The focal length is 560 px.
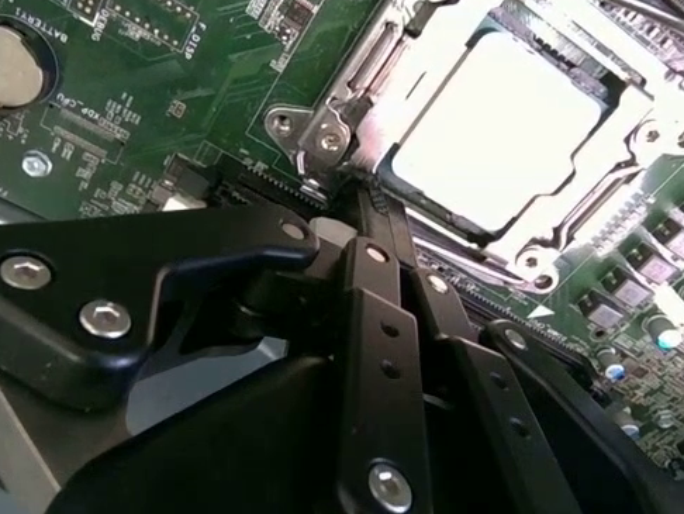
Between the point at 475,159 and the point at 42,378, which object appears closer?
the point at 42,378

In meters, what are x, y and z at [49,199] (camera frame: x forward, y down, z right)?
(0.159, -0.017, -0.085)

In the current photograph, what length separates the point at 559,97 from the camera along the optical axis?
13.8 cm

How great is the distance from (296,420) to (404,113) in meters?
0.09

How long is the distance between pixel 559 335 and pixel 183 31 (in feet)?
0.49

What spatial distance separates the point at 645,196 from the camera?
0.16m

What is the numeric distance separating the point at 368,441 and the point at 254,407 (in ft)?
0.06

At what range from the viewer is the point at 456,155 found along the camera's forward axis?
0.478 feet

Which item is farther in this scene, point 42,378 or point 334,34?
point 334,34

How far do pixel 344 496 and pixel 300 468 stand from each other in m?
0.01

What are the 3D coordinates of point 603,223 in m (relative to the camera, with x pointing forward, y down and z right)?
(0.165, -0.010, 0.077)

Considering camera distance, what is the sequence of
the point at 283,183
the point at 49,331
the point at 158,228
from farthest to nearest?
the point at 283,183
the point at 158,228
the point at 49,331

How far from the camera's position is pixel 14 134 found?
0.489 ft

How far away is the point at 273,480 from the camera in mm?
68

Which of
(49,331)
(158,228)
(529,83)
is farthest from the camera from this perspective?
(529,83)

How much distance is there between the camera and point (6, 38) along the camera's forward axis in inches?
5.13

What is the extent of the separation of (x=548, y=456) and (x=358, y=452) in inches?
1.26

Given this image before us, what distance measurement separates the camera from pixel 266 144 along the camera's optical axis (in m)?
0.15

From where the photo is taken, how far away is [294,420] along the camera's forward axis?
7.8 centimetres

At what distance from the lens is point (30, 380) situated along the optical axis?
0.07 meters

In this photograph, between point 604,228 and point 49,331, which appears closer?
point 49,331

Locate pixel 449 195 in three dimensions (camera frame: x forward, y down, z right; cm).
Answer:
(15.2, -1.7, 2.9)

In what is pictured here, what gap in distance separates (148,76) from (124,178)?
31 mm
